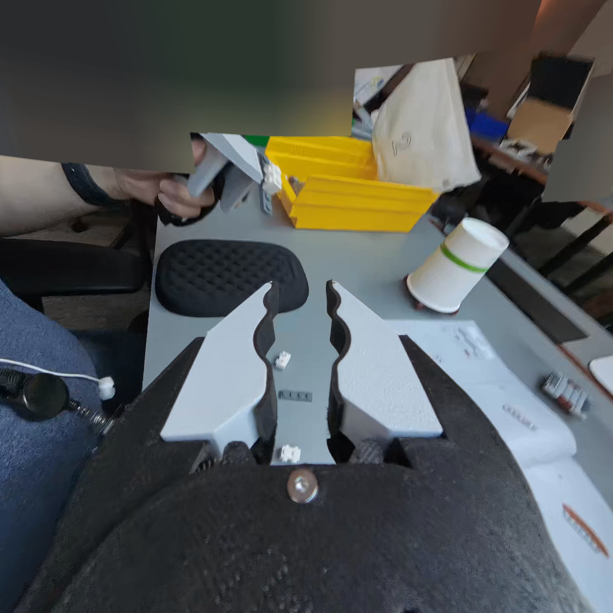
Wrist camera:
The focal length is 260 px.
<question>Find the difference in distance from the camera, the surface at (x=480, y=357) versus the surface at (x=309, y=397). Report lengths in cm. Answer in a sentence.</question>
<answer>With the surface at (x=309, y=397) set to zero depth, the surface at (x=480, y=357) sits at 10.3 centimeters.</answer>
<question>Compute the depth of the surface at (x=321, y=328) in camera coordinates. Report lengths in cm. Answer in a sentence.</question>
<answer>The distance between the camera and the surface at (x=321, y=328) comes out to 32.6 centimeters.</answer>
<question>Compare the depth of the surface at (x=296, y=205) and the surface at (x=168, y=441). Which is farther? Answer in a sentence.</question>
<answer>For the surface at (x=296, y=205) versus the surface at (x=168, y=441), the deeper object is the surface at (x=296, y=205).</answer>
